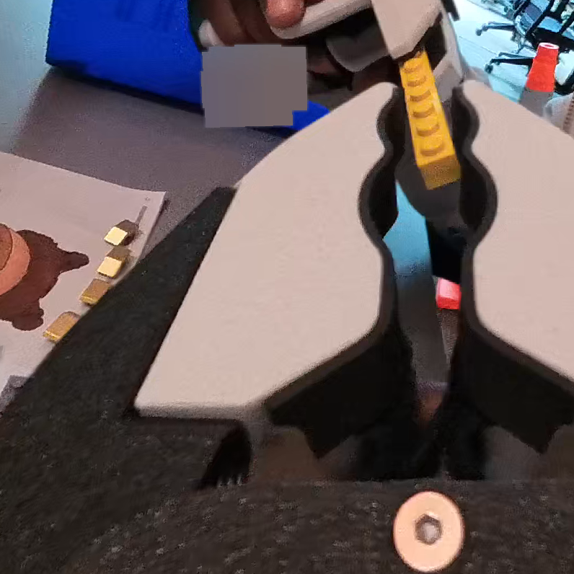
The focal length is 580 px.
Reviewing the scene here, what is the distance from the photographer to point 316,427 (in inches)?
3.02

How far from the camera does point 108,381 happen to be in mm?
79

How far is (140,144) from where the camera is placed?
16.17 inches

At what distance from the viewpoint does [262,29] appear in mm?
235

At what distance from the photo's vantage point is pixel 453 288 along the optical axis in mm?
497

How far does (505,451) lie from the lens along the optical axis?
0.27 metres

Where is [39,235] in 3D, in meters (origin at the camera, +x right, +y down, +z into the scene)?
(-0.115, -0.032, 0.326)

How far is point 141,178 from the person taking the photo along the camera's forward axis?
15.12 inches

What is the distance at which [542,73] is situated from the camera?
1.71 metres

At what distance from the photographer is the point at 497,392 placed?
0.243ft

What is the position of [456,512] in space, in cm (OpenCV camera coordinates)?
(1.6, 1.9, 5.6)
